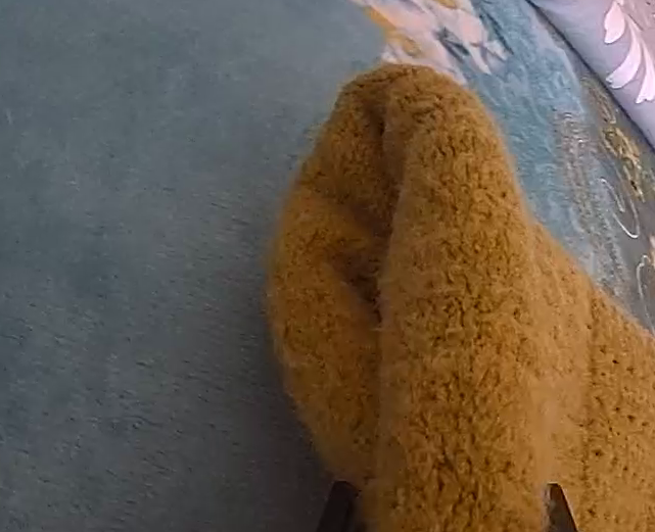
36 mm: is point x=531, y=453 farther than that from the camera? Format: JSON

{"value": true}

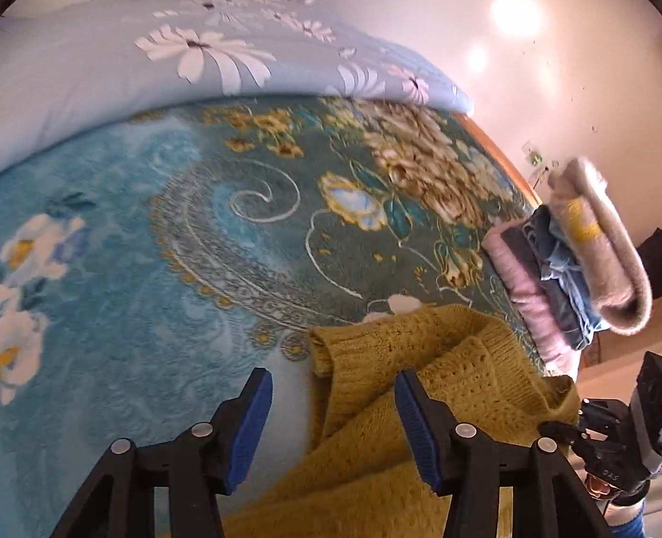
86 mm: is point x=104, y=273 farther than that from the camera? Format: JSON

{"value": true}

